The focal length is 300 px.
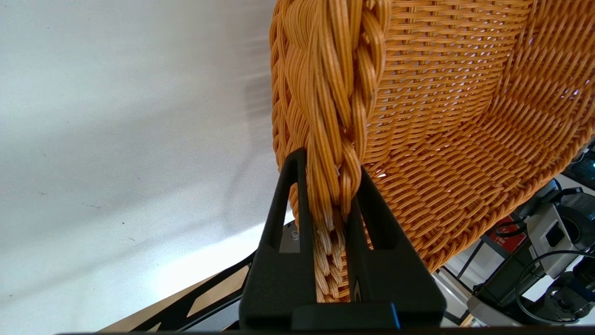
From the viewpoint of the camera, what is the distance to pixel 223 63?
0.17 m

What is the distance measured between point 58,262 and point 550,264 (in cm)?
70.8

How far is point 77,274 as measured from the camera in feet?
0.62

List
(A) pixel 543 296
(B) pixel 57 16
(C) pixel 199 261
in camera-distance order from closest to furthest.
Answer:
(B) pixel 57 16 < (C) pixel 199 261 < (A) pixel 543 296

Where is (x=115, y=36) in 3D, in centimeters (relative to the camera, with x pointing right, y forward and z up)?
(-8.4, 13.4, 6.1)

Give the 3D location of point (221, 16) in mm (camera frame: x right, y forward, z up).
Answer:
(-42, 154, 80)

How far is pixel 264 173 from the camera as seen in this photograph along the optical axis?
23.4cm

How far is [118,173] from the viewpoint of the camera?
0.554 ft

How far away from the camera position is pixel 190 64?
0.522ft

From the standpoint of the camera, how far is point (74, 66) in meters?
0.13

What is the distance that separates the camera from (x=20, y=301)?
179mm

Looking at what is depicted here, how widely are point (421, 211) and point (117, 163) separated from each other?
19.7 cm

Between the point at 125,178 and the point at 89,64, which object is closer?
the point at 89,64

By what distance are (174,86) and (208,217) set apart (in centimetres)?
10.4

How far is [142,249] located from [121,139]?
88 millimetres

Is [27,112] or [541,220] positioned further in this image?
[541,220]

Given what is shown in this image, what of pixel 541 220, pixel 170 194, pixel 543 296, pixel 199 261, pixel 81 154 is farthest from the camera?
pixel 543 296

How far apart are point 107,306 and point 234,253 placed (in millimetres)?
100

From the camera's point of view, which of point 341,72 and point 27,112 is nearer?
point 341,72

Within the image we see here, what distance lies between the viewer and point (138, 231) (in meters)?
0.20

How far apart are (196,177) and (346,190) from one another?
13.4 centimetres

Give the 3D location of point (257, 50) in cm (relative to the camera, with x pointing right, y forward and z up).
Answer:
(-2.6, 17.6, 7.1)

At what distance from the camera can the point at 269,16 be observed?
0.17 metres
